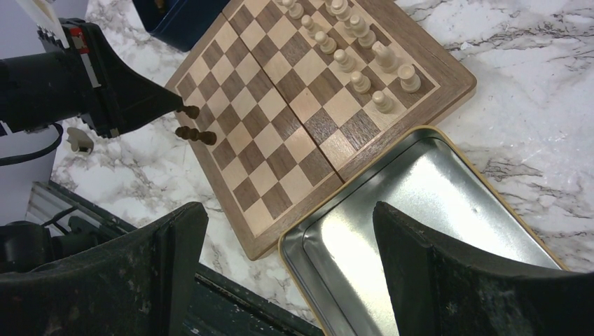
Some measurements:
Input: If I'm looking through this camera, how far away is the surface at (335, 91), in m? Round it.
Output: 0.31
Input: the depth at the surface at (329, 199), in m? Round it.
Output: 0.27
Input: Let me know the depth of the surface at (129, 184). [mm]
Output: 509
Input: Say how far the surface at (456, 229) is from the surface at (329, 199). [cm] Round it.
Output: 11
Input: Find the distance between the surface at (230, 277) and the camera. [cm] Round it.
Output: 39
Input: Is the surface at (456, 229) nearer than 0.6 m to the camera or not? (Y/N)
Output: Y
